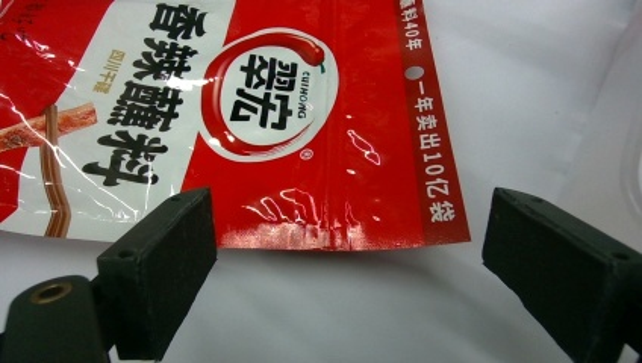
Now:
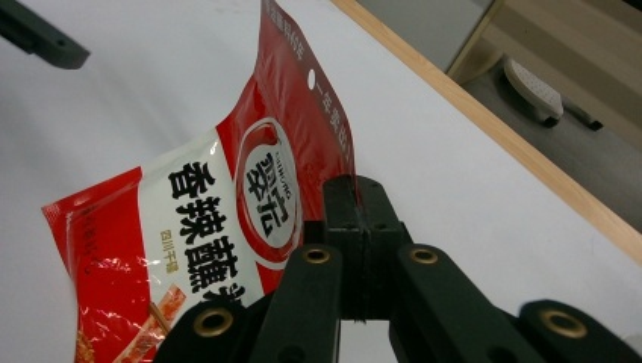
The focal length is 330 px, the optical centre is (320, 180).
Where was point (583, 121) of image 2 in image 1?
out of view
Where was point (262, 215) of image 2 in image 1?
moved
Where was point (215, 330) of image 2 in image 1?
on the gripper
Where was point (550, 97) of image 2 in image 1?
out of view
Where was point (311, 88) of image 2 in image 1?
moved
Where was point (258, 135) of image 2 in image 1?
moved
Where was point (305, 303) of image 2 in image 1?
on the gripper
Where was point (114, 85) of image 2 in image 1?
out of view
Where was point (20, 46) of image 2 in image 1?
moved
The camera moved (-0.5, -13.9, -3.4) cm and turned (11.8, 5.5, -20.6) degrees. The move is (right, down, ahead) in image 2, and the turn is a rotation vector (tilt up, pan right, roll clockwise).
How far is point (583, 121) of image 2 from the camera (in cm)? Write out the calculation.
In image 1: out of view, so can't triangulate
Depth by eye ≈ 174.2 cm
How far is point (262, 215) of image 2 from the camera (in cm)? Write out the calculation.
In image 1: it moved, so can't triangulate
Depth by eye ≈ 18.4 cm
